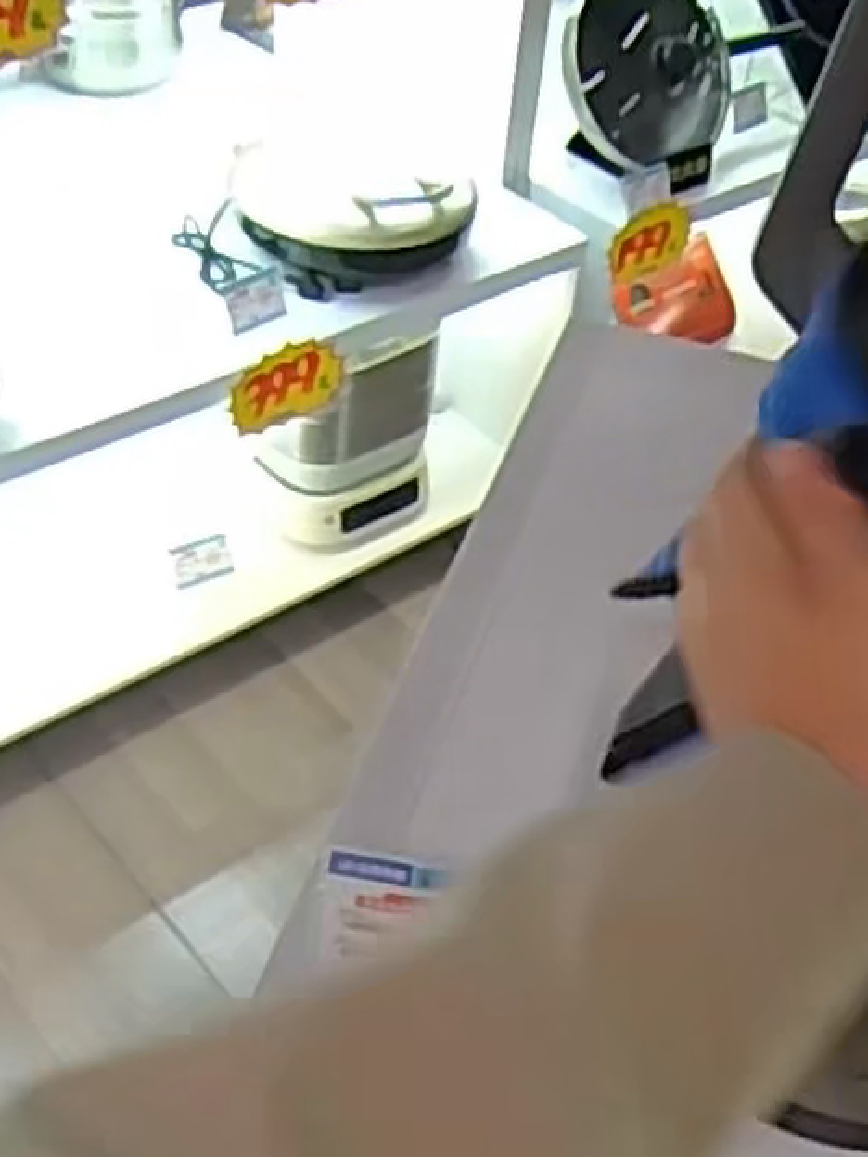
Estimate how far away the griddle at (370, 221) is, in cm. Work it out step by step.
Endpoints: (231, 199), (474, 221)
Actual size: about 33.7 cm
Size in the image = sqrt((474 - 231)^2 + (221 - 199)^2) = 244 px
Focal length: about 1360 px
Distance from the camera = focal length * actual size / size in the image = 1360 * 33.7 / 244 = 187.8 cm
